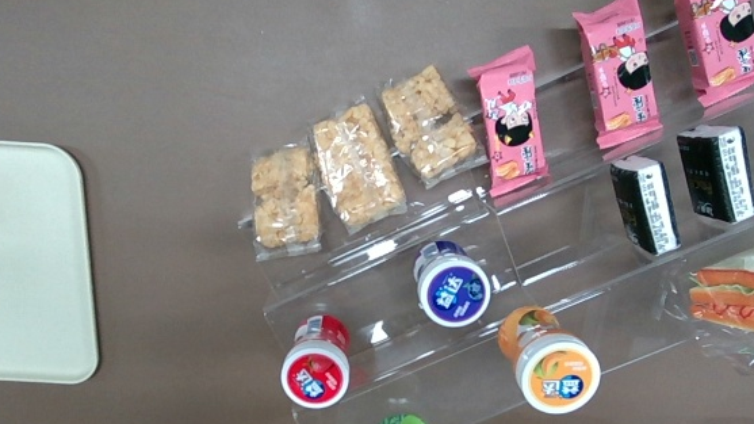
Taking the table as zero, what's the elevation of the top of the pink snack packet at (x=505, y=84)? 6.3 centimeters
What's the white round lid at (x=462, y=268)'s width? 6.0 centimeters
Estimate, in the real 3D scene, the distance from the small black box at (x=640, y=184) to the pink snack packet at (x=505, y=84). 15.0 centimeters
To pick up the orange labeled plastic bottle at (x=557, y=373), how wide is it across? 5.0 centimeters
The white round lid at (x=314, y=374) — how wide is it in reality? 5.4 centimeters
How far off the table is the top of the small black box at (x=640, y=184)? 14.2 centimeters
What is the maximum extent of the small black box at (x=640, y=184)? 8.4 centimeters
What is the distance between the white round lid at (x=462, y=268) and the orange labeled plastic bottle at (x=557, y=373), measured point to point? 10.3 centimeters
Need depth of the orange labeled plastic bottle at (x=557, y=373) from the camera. 35.7 centimeters
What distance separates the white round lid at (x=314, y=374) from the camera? 42.2 centimeters
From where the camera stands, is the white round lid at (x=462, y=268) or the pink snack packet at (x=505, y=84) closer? the white round lid
